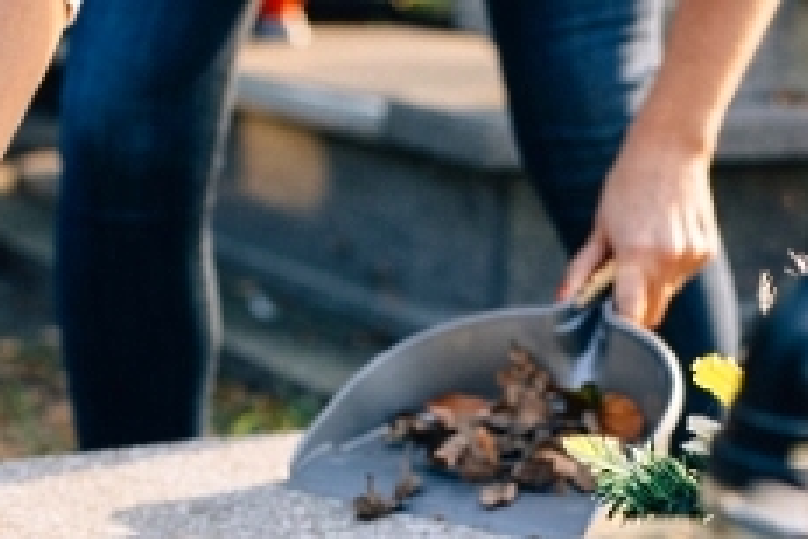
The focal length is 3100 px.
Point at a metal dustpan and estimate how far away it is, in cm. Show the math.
Position in the image: (473, 372)
Edge pixels: (295, 456), (676, 369)
Span in the image = √((676 − 295)² + (456 − 369)²) = 391 px
Real span ≈ 25.2 cm
Depth = focal length × real span ÷ span in the image = 3100 × 25.2 ÷ 391 = 199.8 cm
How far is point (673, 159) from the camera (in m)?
1.84
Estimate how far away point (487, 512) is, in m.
1.89
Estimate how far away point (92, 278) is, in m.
2.10
